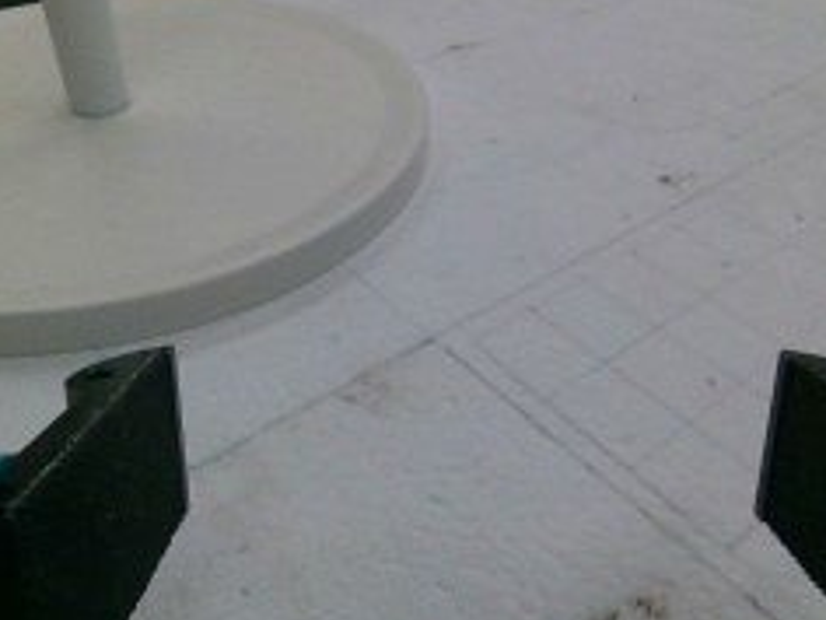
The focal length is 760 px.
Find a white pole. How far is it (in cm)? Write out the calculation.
Position in the image: (82, 12)
Edges: (51, 29), (109, 14)
Span in the image = √((109 − 51)² + (29 − 14)²) = 60 px
Actual span ≈ 1.7 cm
Depth = focal length × actual span / span in the image = 760 × 1.7 / 60 = 21.5 cm
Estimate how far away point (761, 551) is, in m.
0.142
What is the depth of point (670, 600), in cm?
13.5
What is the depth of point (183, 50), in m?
0.279
